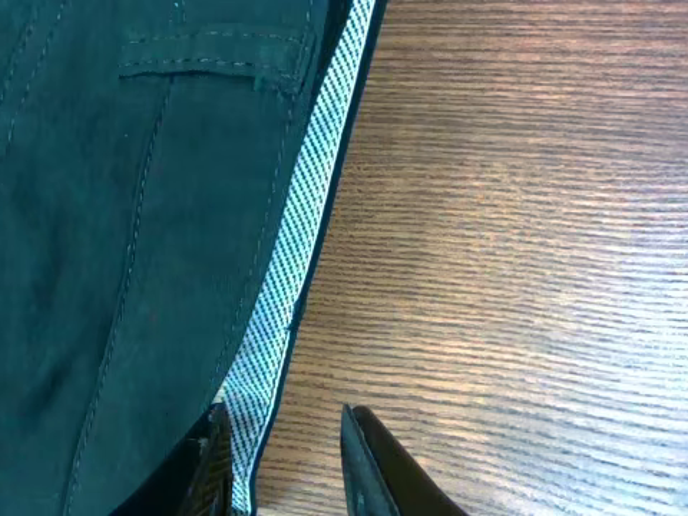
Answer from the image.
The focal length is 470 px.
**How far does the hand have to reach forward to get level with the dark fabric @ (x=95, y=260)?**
2.7 cm

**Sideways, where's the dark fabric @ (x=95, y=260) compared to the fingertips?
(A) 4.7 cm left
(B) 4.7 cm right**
A

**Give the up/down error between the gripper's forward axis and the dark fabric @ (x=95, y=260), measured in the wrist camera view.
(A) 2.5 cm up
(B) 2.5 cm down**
A

